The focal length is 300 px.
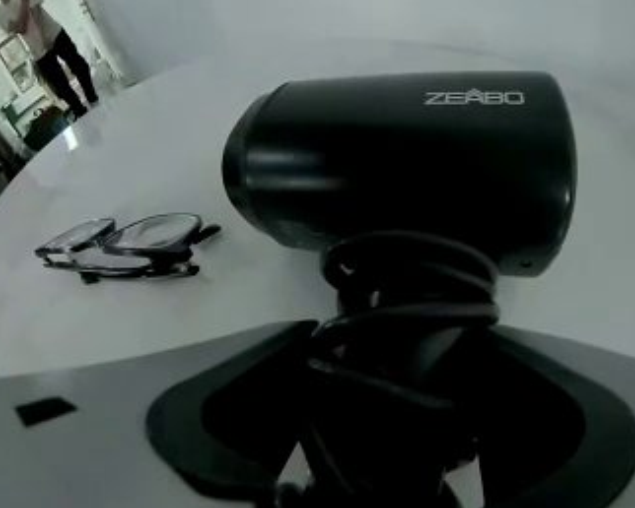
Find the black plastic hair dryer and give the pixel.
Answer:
(409, 168)

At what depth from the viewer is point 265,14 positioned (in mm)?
498

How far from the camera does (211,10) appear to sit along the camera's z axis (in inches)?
22.74

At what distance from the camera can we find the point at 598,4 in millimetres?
161

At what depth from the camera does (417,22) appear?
33.5 cm

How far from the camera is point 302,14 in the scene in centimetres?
44.7

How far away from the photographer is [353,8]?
37.9cm

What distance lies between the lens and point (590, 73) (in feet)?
0.75

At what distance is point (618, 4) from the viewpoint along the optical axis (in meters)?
0.14
